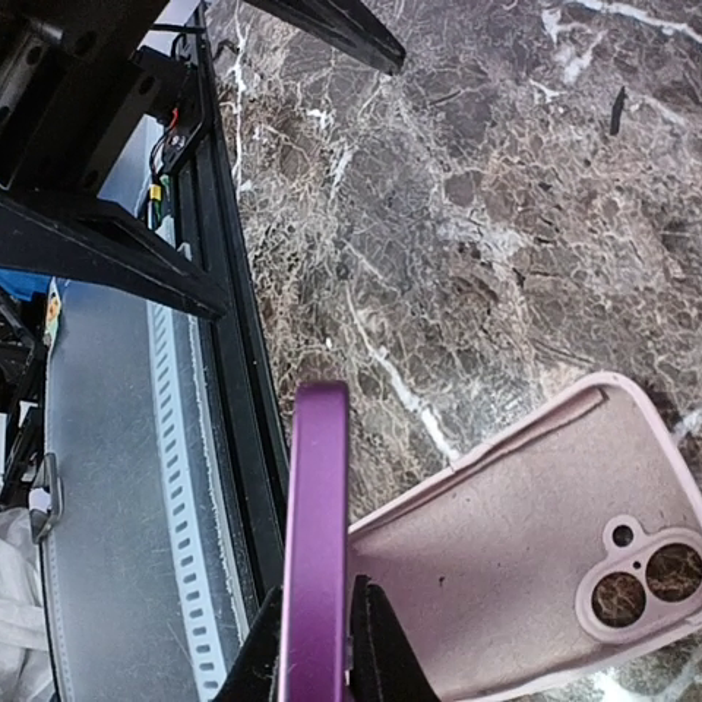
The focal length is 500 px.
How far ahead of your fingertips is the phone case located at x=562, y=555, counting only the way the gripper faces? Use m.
0.028 m
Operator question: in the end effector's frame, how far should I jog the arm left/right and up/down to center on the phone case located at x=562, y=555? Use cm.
Right 7.0 cm, down 2.1 cm
